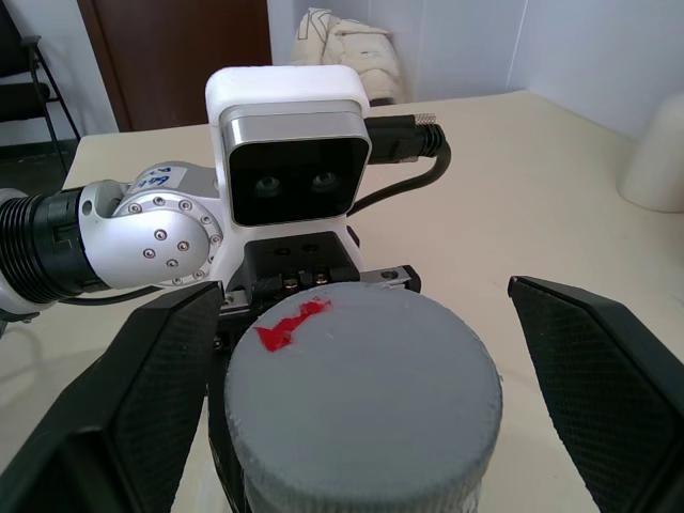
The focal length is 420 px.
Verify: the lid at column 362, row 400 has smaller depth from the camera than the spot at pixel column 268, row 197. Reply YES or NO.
YES

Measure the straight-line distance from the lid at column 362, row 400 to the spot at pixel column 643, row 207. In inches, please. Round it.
22in

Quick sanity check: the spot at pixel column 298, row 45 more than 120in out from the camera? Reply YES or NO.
NO

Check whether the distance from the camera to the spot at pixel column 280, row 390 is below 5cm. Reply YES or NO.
NO

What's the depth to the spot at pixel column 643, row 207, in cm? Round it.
48cm

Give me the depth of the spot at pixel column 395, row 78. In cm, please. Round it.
119cm

